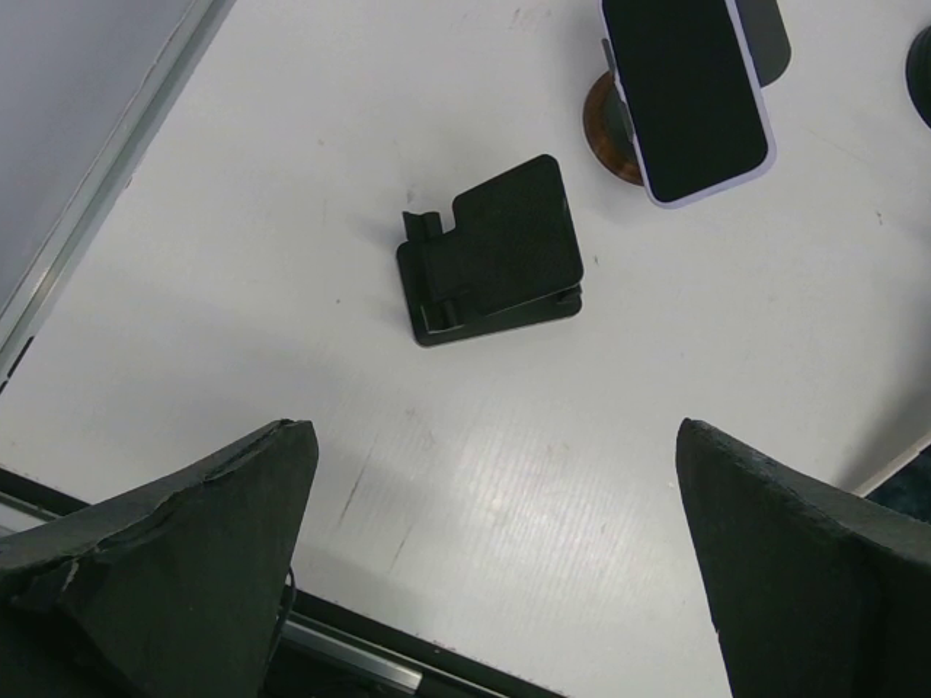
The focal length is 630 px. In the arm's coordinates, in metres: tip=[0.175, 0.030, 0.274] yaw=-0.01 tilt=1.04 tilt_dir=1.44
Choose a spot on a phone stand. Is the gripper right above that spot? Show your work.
Phone stand: pixel (492, 275)
Going straight down, the gripper lands at: (421, 444)
Offset right in the picture ≈ 0.030 m
Offset up in the picture ≈ 0.088 m
Picture right, in the arm's axes = (cos(yaw), sin(yaw)) = (cos(-0.01), sin(-0.01)) = (1.000, -0.010)
Picture up, in the arm's axes = (-sin(yaw), cos(yaw)) = (0.010, 1.000)
Move = offset right · picture right + offset up · picture up = 0.030 · (1.000, -0.010) + 0.088 · (0.010, 1.000) = (0.031, 0.088) m
New position = tip + move = (0.175, 0.030) + (0.031, 0.088) = (0.206, 0.118) m
Length of the move = √(0.031² + 0.088²) = 0.093 m
Lined up (within 0.02 m)? 0.093 ≥ 0.02, so no
